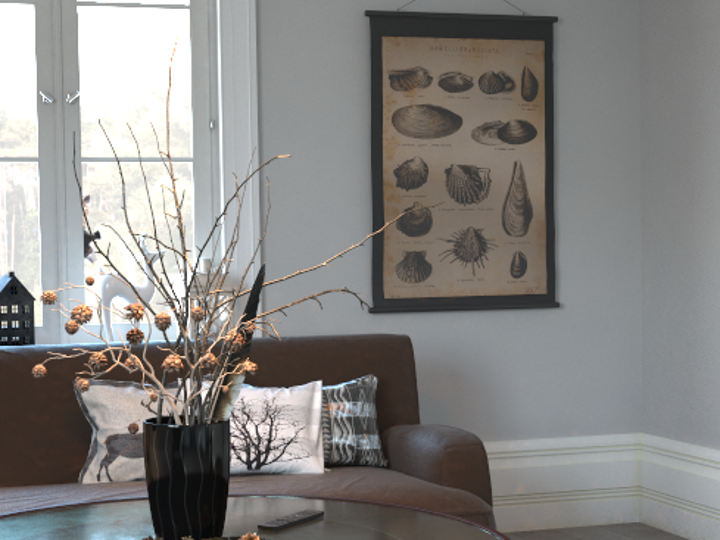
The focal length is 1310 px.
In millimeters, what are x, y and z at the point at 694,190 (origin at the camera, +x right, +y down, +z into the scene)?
(1247, -296, 5015)

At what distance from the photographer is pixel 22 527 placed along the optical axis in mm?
2882

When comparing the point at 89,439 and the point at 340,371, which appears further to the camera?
the point at 340,371

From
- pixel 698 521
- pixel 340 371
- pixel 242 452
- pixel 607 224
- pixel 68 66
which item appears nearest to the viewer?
pixel 242 452

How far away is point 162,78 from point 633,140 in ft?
6.29

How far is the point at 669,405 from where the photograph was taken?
519cm

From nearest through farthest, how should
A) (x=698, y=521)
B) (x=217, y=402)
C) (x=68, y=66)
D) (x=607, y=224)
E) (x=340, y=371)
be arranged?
(x=217, y=402) < (x=340, y=371) < (x=68, y=66) < (x=698, y=521) < (x=607, y=224)

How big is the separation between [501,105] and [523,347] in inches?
37.4

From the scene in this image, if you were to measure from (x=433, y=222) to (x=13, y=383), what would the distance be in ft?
5.92

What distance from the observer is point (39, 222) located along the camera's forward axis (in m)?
4.61

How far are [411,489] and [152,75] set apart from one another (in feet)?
6.29

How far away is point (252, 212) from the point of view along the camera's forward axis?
15.7 ft

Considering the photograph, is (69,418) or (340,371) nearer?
(69,418)

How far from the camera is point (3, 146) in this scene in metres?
4.57

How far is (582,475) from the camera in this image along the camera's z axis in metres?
5.24

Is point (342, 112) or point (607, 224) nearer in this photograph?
point (342, 112)

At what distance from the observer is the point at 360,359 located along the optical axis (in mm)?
4318

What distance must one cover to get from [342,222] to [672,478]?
5.27ft

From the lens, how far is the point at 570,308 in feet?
17.3

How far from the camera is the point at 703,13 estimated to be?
4948mm

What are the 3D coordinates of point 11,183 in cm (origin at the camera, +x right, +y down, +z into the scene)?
(-124, -31, 458)

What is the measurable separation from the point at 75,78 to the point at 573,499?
252 centimetres

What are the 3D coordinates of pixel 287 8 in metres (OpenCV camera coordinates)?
(-0.27, -0.97, 4.87)
